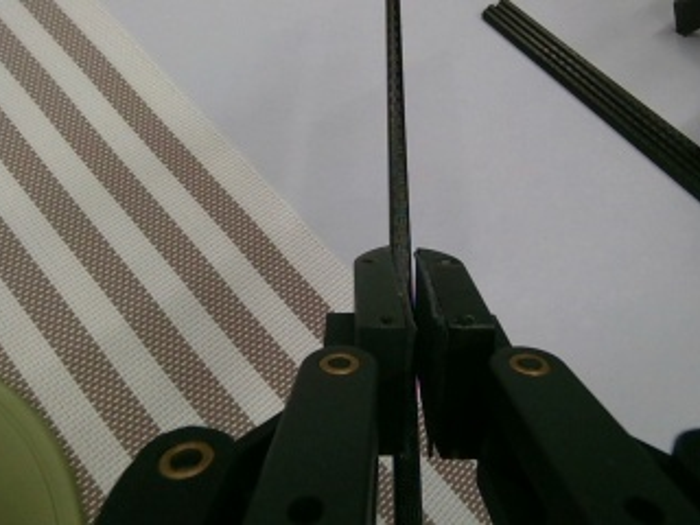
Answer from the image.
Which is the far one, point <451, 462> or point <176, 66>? point <176, 66>
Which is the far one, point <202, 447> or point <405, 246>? point <405, 246>
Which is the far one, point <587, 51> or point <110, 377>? point <587, 51>
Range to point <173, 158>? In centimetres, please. 19.0 cm
